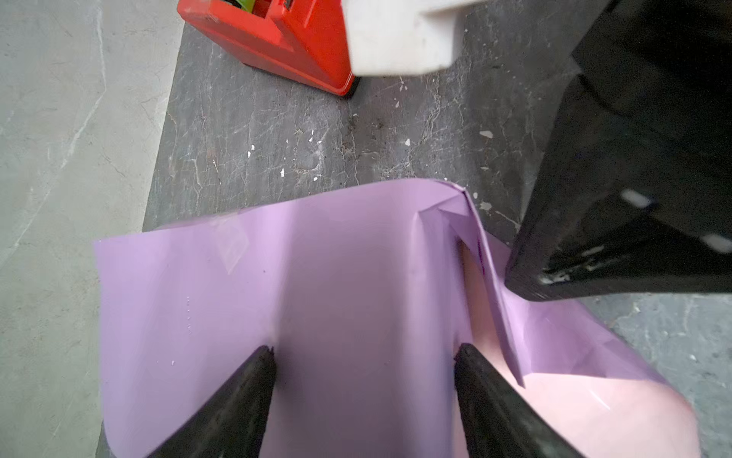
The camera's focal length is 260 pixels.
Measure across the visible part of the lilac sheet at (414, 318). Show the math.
Real size ~ 24.4 cm
Endpoints: (100, 331), (587, 311)
Size in the image = sqrt((587 - 100)**2 + (331 - 311)**2) = 487 px
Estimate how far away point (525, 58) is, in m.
0.133
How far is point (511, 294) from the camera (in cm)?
11.7
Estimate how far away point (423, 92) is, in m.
0.160
